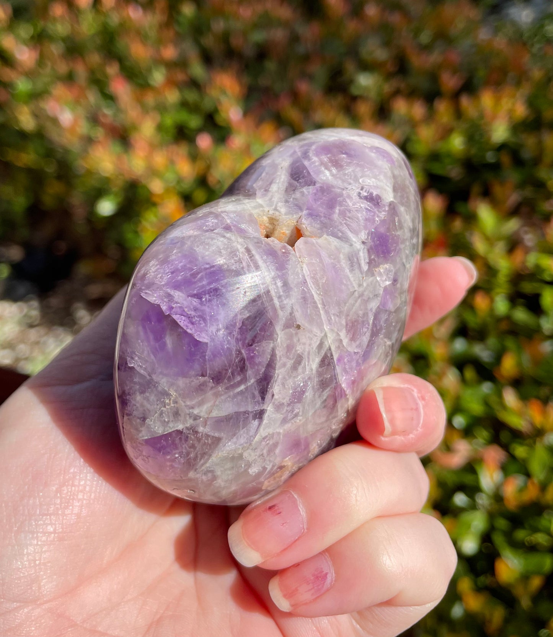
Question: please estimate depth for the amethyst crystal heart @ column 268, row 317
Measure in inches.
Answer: It's roughly 5.8 inches from the lens.

